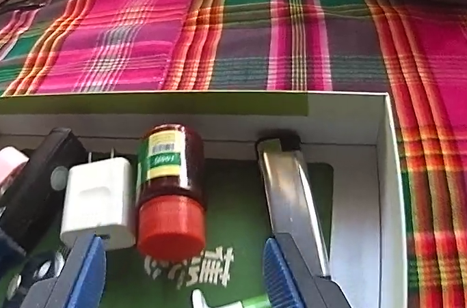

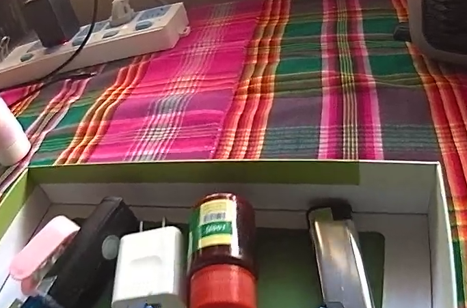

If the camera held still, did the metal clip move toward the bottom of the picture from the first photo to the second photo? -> Yes.
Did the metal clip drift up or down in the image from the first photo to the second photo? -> Down.
